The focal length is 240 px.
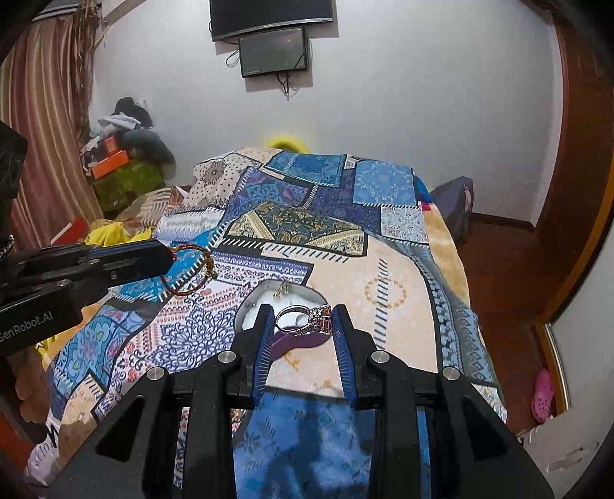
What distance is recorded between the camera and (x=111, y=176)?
1.163 m

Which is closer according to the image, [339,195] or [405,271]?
[405,271]

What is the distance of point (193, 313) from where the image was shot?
0.285 m

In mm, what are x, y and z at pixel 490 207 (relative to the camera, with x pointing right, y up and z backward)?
(1442, 353, -1327)

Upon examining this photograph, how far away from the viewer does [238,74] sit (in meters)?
1.113

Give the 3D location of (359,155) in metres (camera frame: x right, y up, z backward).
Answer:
(0.375, 0.607, -1.344)

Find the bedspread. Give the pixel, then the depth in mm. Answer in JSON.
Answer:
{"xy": [384, 276], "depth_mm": 300}

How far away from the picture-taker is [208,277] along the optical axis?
34.0cm

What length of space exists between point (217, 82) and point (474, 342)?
5.530ft

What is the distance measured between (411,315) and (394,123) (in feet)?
4.344

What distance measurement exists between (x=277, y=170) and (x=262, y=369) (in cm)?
73.5

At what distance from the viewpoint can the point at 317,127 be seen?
4.205 ft

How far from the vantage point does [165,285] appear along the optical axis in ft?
0.994

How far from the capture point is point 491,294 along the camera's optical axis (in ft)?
3.143

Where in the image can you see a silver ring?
[303, 321]

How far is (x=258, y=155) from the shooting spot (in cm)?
76.6

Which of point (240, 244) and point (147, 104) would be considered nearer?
point (240, 244)

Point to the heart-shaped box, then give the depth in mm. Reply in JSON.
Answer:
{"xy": [269, 296], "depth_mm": 279}

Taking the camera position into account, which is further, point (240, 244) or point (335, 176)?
point (335, 176)

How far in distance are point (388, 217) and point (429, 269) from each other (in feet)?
0.794
